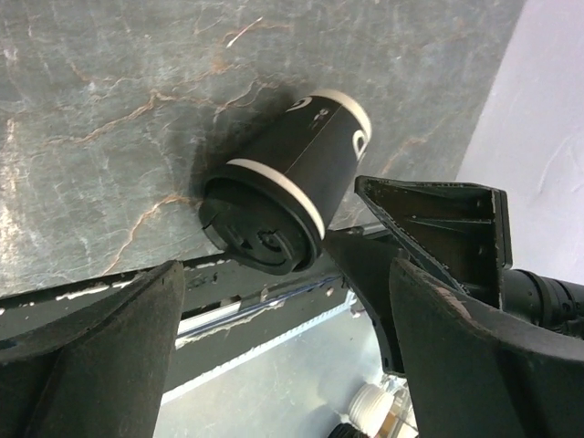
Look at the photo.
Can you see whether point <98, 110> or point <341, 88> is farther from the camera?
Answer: Point <341, 88>.
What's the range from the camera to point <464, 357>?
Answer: 8.5 cm.
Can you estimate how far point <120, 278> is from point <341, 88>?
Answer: 24.0 cm.
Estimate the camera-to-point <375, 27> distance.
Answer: 35.4 cm.
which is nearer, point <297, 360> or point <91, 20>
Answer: Point <91, 20>.
